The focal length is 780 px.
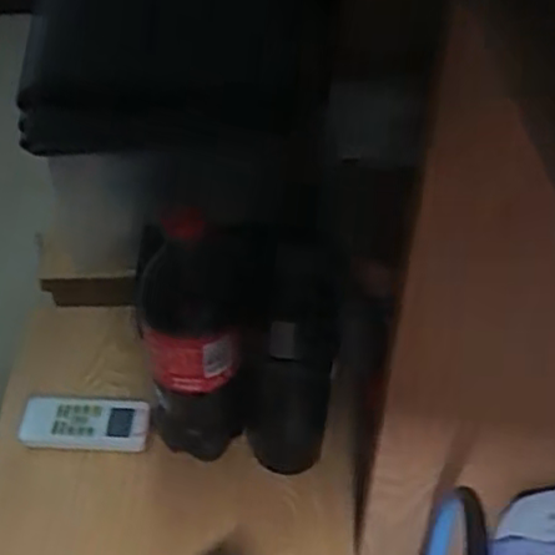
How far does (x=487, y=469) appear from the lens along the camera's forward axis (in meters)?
0.57

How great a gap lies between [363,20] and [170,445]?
18.17 inches

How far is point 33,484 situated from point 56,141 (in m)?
0.36

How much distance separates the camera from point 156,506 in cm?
74.8

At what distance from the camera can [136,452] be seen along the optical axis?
0.77m

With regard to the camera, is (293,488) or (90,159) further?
(90,159)

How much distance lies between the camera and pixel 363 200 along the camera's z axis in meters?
0.78

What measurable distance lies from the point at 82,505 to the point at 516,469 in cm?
41.1

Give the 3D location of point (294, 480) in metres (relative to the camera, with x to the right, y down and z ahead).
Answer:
(0.016, 0.195, 0.756)

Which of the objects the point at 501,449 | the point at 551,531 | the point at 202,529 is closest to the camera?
the point at 501,449

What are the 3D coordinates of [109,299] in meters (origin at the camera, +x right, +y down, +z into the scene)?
(-0.200, 0.027, 0.916)

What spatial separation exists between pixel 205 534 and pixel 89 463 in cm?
13.9

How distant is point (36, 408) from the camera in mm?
796

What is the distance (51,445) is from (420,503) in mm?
376

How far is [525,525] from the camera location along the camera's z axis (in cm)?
61.3

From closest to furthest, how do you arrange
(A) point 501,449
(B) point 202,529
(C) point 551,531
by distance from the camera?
1. (A) point 501,449
2. (C) point 551,531
3. (B) point 202,529

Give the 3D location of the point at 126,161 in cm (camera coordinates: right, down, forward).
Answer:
(-15.9, -12.2, 81.5)

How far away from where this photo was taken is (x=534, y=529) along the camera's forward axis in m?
0.62

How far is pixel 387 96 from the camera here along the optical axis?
0.60 meters

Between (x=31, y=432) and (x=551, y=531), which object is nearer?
(x=551, y=531)

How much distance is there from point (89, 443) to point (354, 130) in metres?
0.40

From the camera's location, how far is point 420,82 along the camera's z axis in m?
0.56
